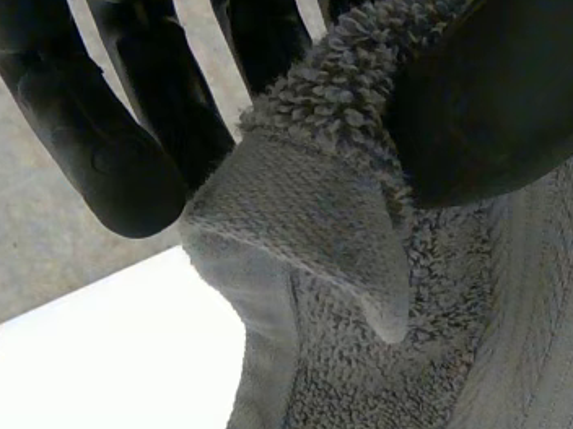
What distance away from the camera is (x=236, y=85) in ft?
2.17

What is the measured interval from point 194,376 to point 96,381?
0.273 ft

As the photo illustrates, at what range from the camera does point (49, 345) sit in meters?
0.56

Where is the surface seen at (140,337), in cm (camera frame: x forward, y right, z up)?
(50.7, -11.4, -9.7)

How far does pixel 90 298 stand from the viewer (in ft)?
2.06

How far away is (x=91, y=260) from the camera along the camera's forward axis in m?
0.67

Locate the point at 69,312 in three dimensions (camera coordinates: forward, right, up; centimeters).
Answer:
(61.0, -20.5, -9.4)

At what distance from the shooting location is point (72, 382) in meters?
0.47

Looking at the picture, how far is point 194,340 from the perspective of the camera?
0.48m

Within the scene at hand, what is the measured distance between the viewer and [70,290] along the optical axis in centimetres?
66.4

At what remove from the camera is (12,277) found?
65.0cm

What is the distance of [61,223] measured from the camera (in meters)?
0.65

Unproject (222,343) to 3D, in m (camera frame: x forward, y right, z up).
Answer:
(0.457, -0.046, -0.093)
